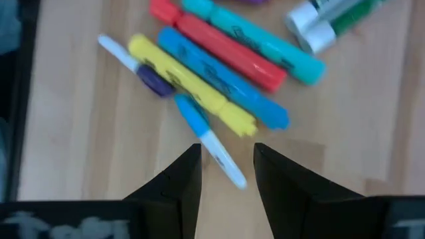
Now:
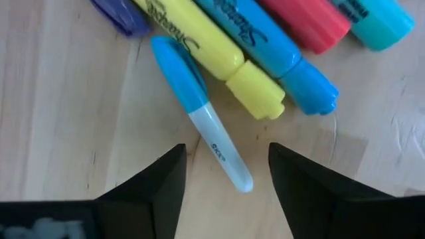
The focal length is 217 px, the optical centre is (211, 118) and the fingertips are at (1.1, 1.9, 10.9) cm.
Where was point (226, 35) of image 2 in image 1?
[214, 89]
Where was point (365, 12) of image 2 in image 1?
[292, 65]
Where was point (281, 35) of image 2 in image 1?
[245, 84]
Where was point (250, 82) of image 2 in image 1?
[231, 114]
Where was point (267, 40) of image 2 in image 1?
[236, 89]
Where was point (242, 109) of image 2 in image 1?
[231, 131]
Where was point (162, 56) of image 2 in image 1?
[181, 105]
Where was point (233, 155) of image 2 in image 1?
[230, 162]
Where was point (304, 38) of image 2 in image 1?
[260, 84]
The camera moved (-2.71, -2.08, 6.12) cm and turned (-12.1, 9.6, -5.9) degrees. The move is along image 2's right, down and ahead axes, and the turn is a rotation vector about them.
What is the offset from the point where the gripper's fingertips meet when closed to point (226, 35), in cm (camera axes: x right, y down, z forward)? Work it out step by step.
Match in image 1: (214, 89)
Lens distortion: small
Without the rotation = (214, 89) rotated by (12.1, -9.6, 5.9) degrees = (182, 38)
Shift in x = 182 - 226 = -44 px
Pixels from centre = 182 - 211 = -29 px
Depth = (focal length · move right - pixels from centre · move ahead) / shift = (217 · (-2.71) - (-29) · 6.12) / (-44) = (-588.07 - (-177.48)) / (-44) = -410.59 / (-44) = 9.3 cm
Right of the camera = (x - centre x) · depth / focal length = (226 - 211) · 9.3 / 217 = 0.6 cm
Down from the camera = (y - centre y) · depth / focal length = (35 - 118) · 9.3 / 217 = -3.6 cm
Offset = (right, down, depth) - fingertips = (0.6, -3.6, 9.3) - (1.1, 1.9, 10.9) = (-0.5, -5.5, -1.6) cm
If I closed now, would that point be between the fingertips? no
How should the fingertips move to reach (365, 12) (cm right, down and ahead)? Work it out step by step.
Match in image 1: (292, 65)
Lens distortion: small
Without the rotation = (292, 65) rotated by (12.1, -9.6, 5.9) degrees = (264, 24)
Shift in x = 264 - 365 = -101 px
Pixels from centre = 264 - 211 = 53 px
Depth = (focal length · move right - pixels from centre · move ahead) / shift = (217 · (-2.71) - 53 · 6.12) / (-101) = (-588.07 - 324.36) / (-101) = -912.43 / (-101) = 9.0 cm
Right of the camera = (x - centre x) · depth / focal length = (365 - 211) · 9.0 / 217 = 6.4 cm
Down from the camera = (y - centre y) · depth / focal length = (12 - 118) · 9.0 / 217 = -4.4 cm
Offset = (right, down, depth) - fingertips = (6.4, -4.4, 9.0) - (1.1, 1.9, 10.9) = (5.3, -6.3, -1.9) cm
If I closed now, would that point be between the fingertips? no
